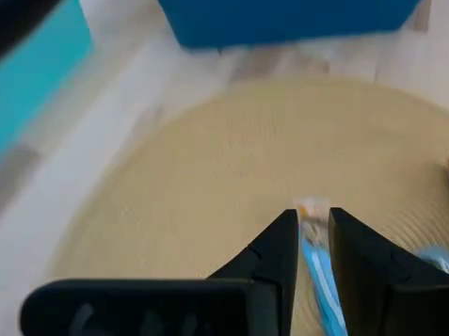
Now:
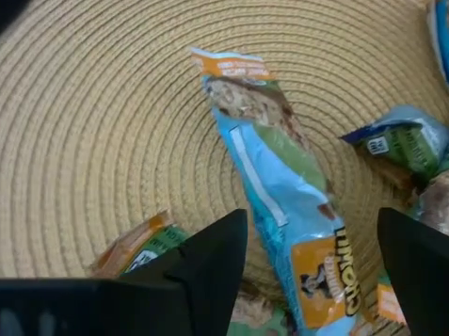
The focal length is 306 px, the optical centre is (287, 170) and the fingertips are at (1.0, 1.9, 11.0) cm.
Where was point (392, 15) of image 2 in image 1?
[426, 174]
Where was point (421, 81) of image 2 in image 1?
[447, 224]
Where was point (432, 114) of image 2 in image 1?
out of view
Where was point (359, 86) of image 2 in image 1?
[400, 224]
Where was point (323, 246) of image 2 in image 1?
out of view
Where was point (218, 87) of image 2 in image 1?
[307, 225]
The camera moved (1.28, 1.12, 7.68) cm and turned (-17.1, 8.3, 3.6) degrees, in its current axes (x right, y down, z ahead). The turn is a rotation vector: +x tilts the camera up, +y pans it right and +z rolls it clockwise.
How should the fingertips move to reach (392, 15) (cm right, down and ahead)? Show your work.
Match in image 1: (426, 174)
Lens distortion: small
Without the rotation = (426, 174) rotated by (17.1, -8.3, -3.6) degrees = (377, 75)
Parallax in y = 75 − 15 = 60 px
Pixels from centre = 75 − 170 = -95 px
Depth = (focal length × move down − pixels from centre × move ahead) / parallax = (306 × 1.12 − (-95) × 7.68) / 60 = (342.72 − (-729.6)) / 60 = 1072.32 / 60 = 17.9 cm
Right of the camera = (x − centre x) × depth / focal length = (392 − 287) × 17.9 / 306 = 6.1 cm
Down from the camera = (y − centre y) × depth / focal length = (15 − 170) × 17.9 / 306 = -9.1 cm
Offset = (right, down, depth) − fingertips = (6.1, -9.1, 17.9) − (1.0, 1.9, 11.0) = (5.1, -11.0, 6.9) cm
Would the fingertips close on that exact spot? no
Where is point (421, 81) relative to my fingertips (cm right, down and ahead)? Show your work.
Match in image 1: (447, 224)
Lens distortion: small
Without the rotation = (447, 224) rotated by (17.1, -8.3, -3.6) degrees = (394, 123)
Parallax in y = 123 − 81 = 42 px
Pixels from centre = 123 − 170 = -47 px
Depth = (focal length × move down − pixels from centre × move ahead) / parallax = (306 × 1.12 − (-47) × 7.68) / 42 = (342.72 − (-360.96)) / 42 = 703.68 / 42 = 16.8 cm
Right of the camera = (x − centre x) × depth / focal length = (421 − 287) × 16.8 / 306 = 7.4 cm
Down from the camera = (y − centre y) × depth / focal length = (81 − 170) × 16.8 / 306 = -4.9 cm
Offset = (right, down, depth) − fingertips = (7.4, -4.9, 16.8) − (1.0, 1.9, 11.0) = (6.4, -6.8, 5.8) cm
Would the fingertips close on that exact spot? no
